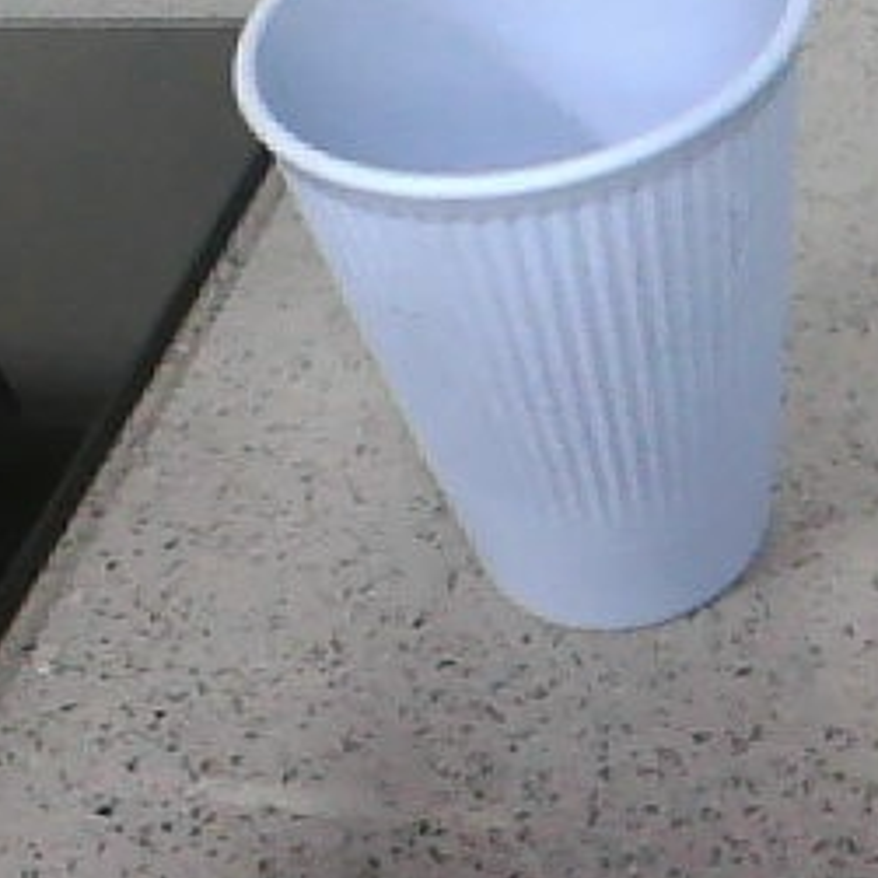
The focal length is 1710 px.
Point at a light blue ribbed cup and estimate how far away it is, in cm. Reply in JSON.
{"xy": [522, 89], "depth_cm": 27.8}
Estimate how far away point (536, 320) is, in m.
0.237
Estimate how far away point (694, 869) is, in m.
0.270
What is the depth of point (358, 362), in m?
0.368
